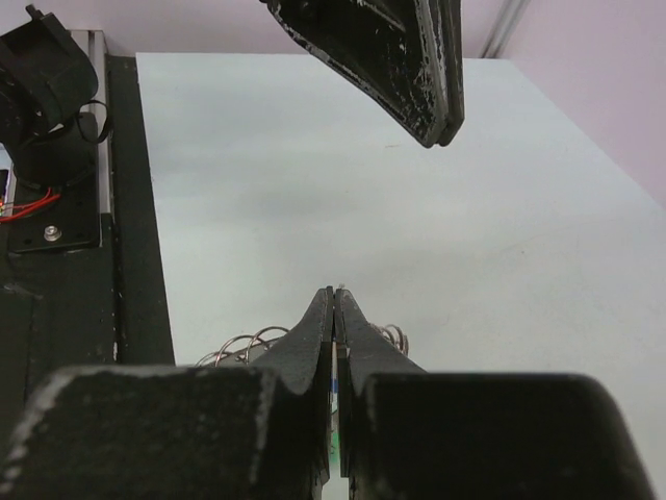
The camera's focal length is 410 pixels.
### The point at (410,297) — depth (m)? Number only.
0.418

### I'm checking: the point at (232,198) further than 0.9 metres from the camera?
no

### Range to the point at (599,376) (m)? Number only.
0.404

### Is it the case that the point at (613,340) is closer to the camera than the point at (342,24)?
no

